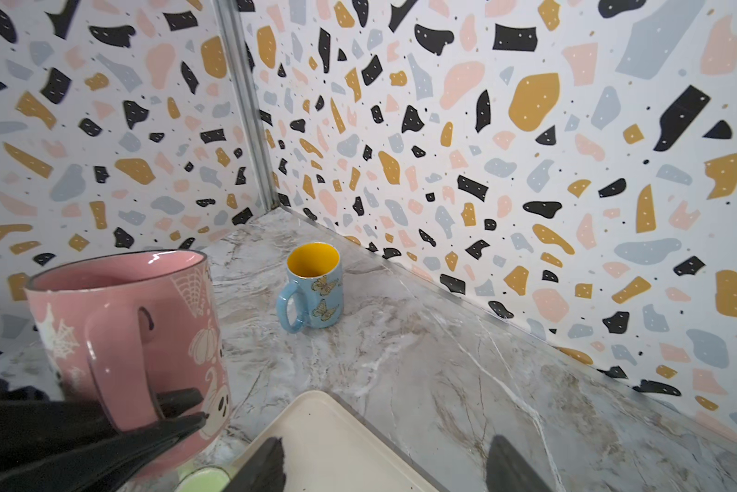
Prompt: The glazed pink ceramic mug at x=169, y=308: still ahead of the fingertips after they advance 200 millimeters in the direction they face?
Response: No.

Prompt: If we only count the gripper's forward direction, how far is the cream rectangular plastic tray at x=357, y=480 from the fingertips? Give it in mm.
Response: Approximately 171 millimeters.

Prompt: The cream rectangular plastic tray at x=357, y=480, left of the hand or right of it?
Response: Looks like left.

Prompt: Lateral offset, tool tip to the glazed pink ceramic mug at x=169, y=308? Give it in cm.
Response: Close to 12.0 centimeters to the left.

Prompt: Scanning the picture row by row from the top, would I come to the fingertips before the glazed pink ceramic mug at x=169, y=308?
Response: No.

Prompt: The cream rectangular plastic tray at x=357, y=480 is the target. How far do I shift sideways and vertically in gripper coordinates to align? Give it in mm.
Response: You'd move 32 millimeters to the left and 291 millimeters down.

